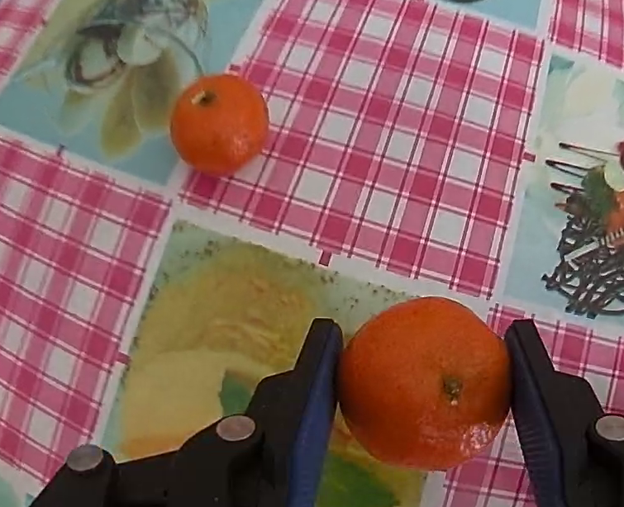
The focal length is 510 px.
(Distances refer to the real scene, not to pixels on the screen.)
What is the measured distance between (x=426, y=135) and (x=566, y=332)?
0.094m

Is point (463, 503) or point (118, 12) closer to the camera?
point (463, 503)

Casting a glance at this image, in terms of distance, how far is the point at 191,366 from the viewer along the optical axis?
0.174m

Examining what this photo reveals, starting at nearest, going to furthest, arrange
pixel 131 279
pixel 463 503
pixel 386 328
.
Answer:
1. pixel 386 328
2. pixel 463 503
3. pixel 131 279

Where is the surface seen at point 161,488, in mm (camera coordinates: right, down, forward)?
(-28, 40, 79)

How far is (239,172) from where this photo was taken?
7.56 inches

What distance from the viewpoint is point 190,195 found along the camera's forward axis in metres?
0.190

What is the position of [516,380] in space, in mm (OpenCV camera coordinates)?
(43, 28, 102)

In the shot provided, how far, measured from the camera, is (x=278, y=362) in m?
0.173

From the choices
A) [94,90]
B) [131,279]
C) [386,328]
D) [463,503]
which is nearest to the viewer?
[386,328]

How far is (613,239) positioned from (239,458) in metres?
0.169

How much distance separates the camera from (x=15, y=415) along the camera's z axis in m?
0.170

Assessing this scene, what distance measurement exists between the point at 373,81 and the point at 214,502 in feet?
0.570

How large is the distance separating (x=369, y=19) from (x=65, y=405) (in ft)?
0.666

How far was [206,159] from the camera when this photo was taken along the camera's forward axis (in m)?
0.175

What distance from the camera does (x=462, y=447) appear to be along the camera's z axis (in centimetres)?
10.2

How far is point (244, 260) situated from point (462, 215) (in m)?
0.082

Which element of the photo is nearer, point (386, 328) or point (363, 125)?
point (386, 328)

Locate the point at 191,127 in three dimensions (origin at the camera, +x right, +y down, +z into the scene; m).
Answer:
(-0.043, -0.042, 0.169)

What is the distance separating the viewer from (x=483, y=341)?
105mm

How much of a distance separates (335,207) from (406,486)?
0.103m

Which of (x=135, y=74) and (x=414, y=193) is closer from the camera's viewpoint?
(x=414, y=193)

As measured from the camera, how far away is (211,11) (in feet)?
0.697
